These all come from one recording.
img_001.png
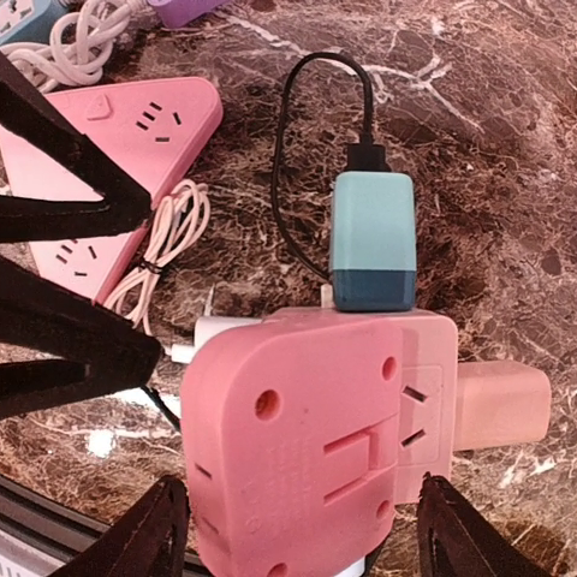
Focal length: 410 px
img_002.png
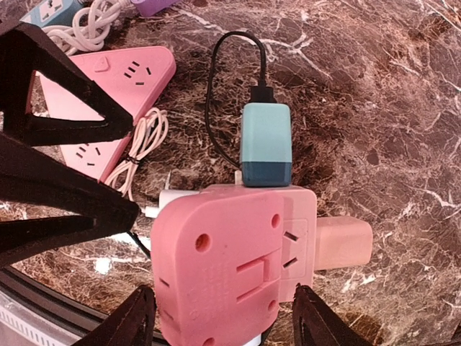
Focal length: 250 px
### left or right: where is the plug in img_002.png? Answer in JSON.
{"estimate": "left"}

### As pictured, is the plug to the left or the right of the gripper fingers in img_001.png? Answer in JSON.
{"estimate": "left"}

